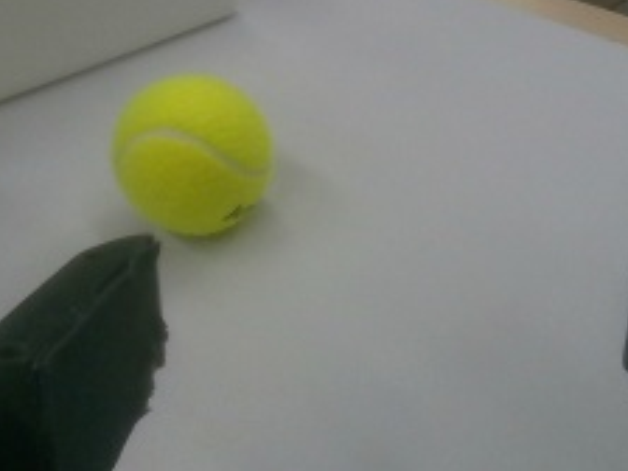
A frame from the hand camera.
- camera depth of the point at column 556, row 323: 23.3 cm
- farther target (the point at column 49, row 424, the point at column 77, row 110): the point at column 77, row 110
- point-to-point distance the point at column 203, row 405–the point at column 556, row 323: 13.6 cm
- farther from camera (the point at column 416, row 444 vs the point at column 208, row 26): the point at column 208, row 26
